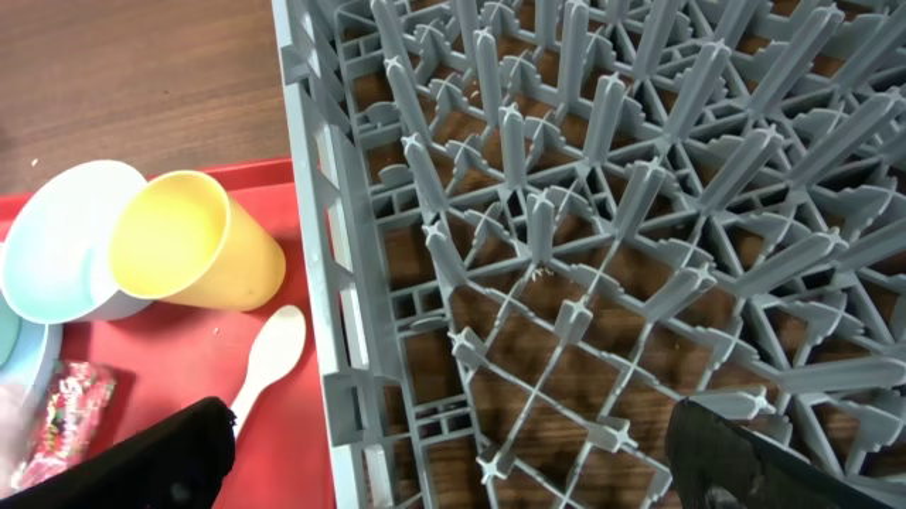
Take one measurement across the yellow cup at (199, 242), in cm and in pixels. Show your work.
Real size: about 7.3 cm
Edges: (191, 304), (209, 178)
Size in pixels = sqrt((209 - 191)^2 + (304 - 178)^2) = 127 px
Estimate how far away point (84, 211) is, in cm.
35.1
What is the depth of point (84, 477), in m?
0.061
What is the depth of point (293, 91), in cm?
25.5
